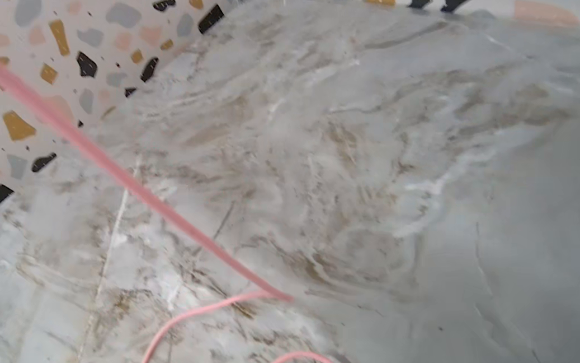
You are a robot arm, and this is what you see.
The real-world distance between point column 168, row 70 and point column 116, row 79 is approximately 11 cm.
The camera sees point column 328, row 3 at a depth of 60 cm.
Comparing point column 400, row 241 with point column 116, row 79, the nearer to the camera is point column 400, row 241.
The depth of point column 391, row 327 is 28 cm.
